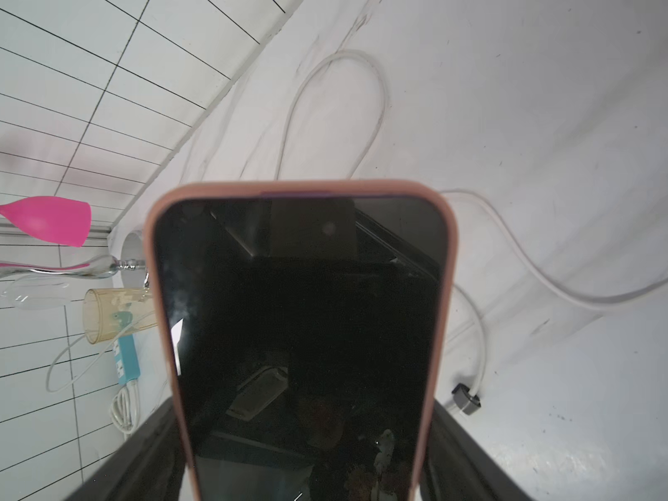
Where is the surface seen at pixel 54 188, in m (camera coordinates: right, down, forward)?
(-0.596, -0.124, 0.531)

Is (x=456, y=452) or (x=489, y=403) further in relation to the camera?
(x=489, y=403)

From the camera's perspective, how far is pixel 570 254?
0.780 ft

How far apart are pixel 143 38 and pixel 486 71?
43.2 centimetres

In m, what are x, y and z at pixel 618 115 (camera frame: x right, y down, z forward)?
(0.201, -0.089, 0.226)

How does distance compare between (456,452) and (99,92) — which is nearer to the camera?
(456,452)

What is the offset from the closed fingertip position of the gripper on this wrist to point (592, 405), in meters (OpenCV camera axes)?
(0.199, 0.056, 0.137)

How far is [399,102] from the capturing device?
30.5 centimetres

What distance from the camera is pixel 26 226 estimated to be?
414 millimetres

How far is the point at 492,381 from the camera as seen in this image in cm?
26.3

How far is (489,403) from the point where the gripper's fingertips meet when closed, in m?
0.234

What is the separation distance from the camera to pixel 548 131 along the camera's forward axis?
0.245 metres

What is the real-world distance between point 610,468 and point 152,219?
328 millimetres

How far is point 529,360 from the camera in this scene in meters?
0.249

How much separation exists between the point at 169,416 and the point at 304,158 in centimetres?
33.1

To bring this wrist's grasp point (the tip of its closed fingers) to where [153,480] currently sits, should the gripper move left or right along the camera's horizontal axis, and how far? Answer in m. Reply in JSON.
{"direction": "left", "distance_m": 0.035}

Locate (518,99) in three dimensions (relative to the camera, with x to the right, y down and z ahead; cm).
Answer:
(15.2, -11.7, 25.4)

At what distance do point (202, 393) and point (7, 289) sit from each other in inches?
27.86

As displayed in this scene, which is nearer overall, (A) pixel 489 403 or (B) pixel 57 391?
(A) pixel 489 403

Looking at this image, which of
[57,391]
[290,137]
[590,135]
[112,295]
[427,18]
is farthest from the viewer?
[57,391]

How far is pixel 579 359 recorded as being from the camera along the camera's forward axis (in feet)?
0.770

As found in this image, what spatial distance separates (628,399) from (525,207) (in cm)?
14.2

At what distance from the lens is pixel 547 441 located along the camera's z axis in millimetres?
244

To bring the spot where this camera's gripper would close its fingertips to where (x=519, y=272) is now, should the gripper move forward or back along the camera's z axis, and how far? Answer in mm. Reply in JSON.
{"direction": "forward", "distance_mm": 159}

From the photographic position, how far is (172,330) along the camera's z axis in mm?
68

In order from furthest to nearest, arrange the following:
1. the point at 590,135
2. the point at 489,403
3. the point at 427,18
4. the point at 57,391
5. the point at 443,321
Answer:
the point at 57,391, the point at 427,18, the point at 489,403, the point at 590,135, the point at 443,321

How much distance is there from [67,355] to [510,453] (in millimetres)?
868
